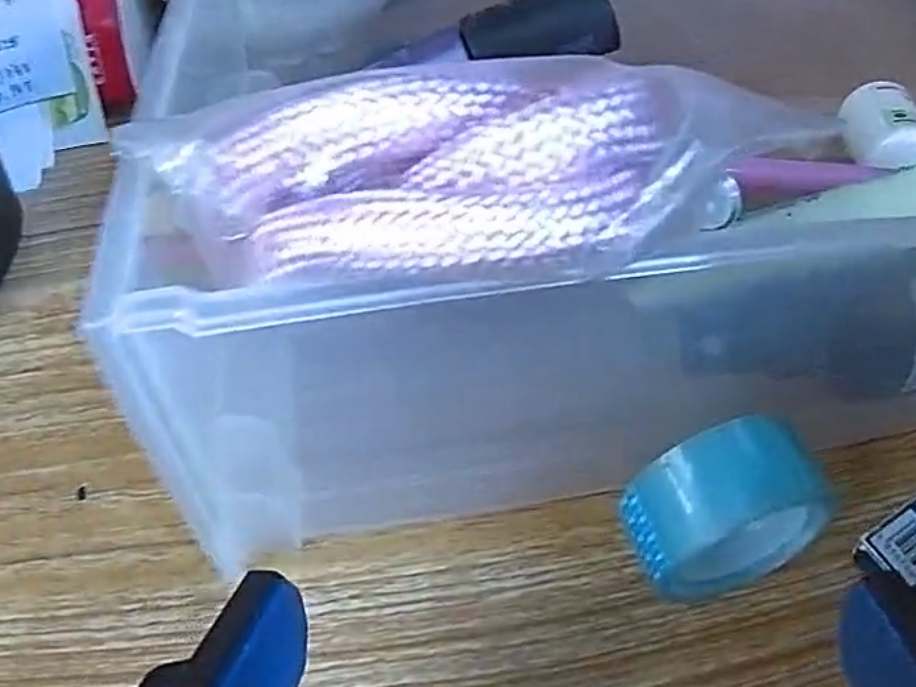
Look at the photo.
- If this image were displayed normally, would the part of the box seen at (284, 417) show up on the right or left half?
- left
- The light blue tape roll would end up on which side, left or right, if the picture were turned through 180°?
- left
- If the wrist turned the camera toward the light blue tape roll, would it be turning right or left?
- right
